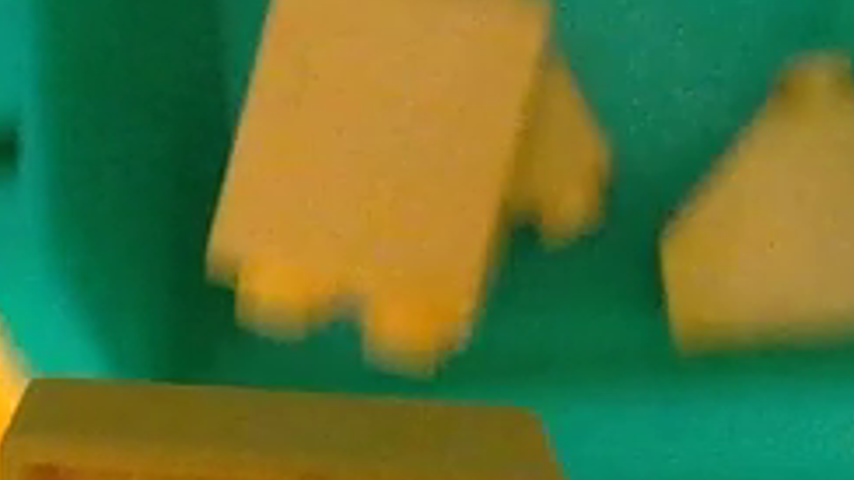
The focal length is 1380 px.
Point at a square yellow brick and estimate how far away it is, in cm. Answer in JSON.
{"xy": [362, 197], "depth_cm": 15.7}
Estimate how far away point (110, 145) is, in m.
0.17
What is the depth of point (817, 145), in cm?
17.4
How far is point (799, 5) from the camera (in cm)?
20.5
